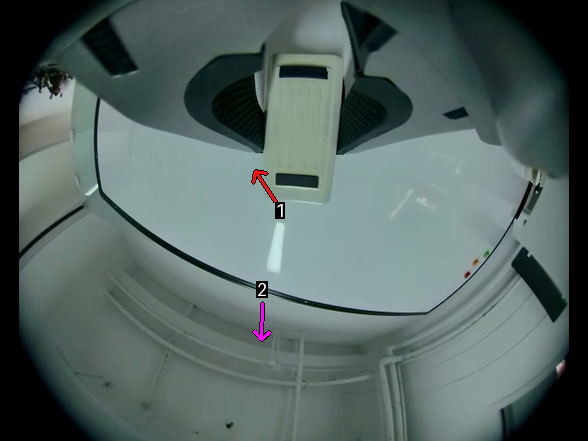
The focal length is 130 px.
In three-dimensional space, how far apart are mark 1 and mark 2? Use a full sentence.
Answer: The distance separating mark 1 and mark 2 is roughly 2025 mm.
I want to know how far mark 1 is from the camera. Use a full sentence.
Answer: The distance between the lens and mark 1 is 122 mm.
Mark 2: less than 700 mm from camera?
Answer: no
